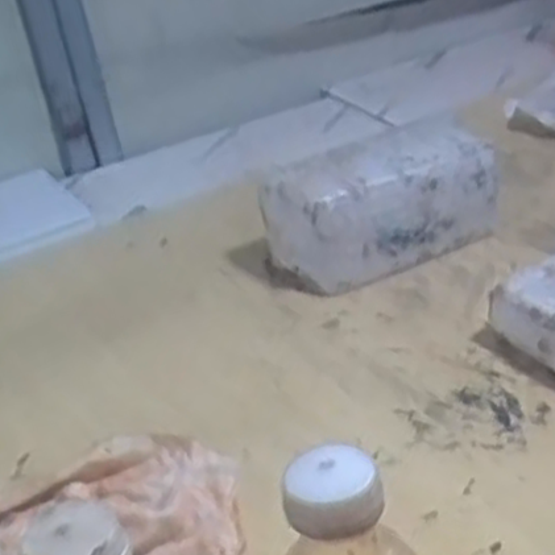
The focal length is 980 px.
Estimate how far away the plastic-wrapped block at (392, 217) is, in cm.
94.7
